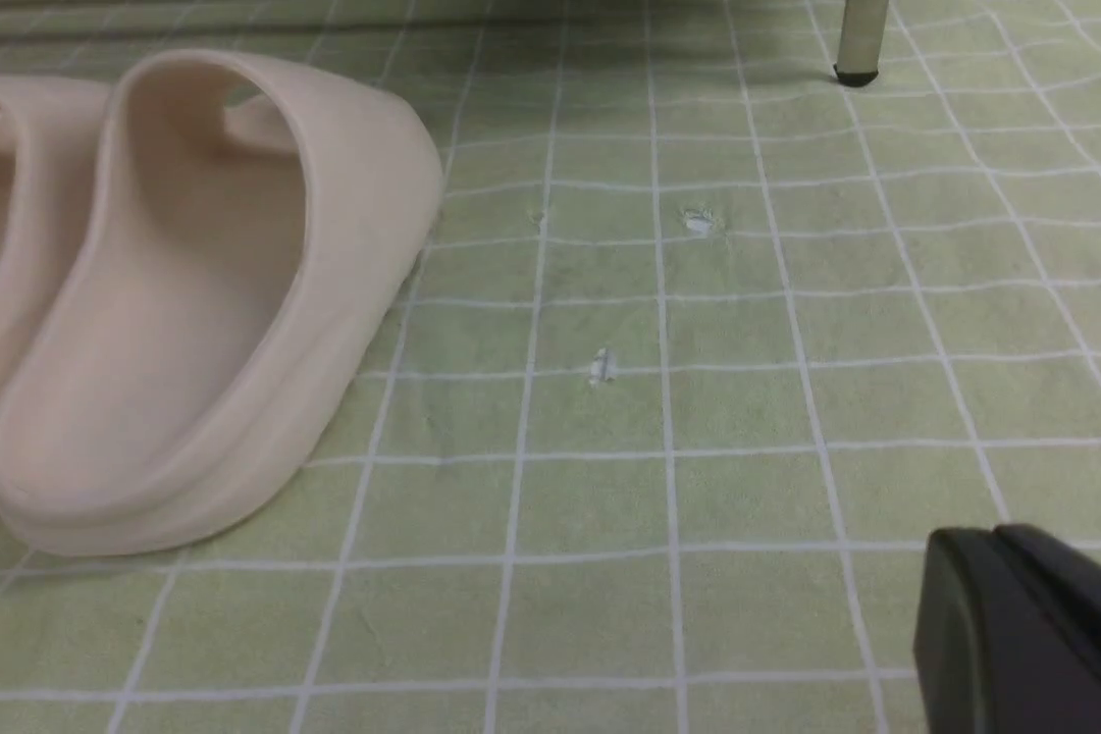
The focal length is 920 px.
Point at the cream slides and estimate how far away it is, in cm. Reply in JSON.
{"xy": [354, 173], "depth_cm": 33.9}
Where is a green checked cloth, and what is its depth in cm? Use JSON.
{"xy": [599, 613], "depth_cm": 26.0}
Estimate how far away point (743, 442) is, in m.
0.303
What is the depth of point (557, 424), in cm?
31.5
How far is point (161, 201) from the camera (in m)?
0.355
